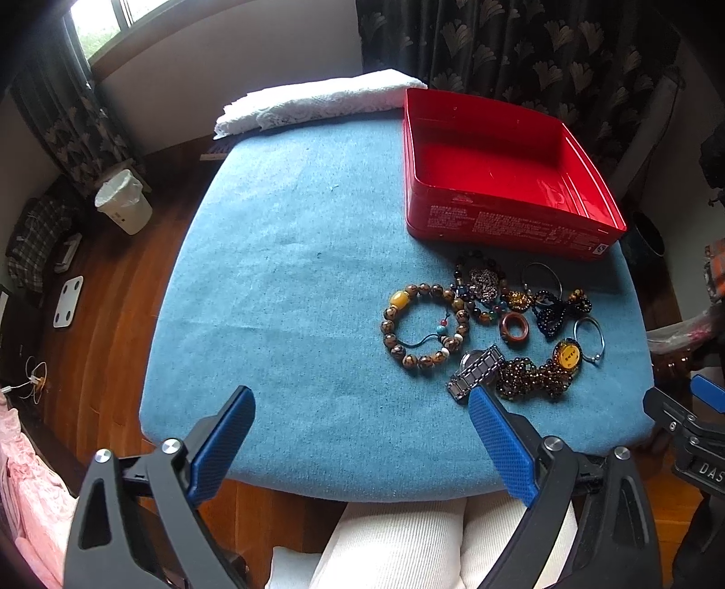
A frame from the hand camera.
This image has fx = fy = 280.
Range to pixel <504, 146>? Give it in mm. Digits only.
331

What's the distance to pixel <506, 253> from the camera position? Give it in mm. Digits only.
254

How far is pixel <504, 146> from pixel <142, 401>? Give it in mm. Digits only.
573

